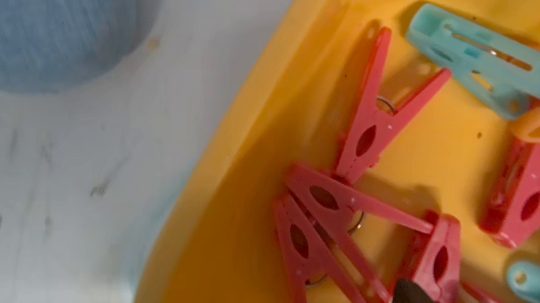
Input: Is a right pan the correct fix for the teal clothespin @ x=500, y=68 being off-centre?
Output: yes
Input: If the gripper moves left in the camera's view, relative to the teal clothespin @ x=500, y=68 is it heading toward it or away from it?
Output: away from it
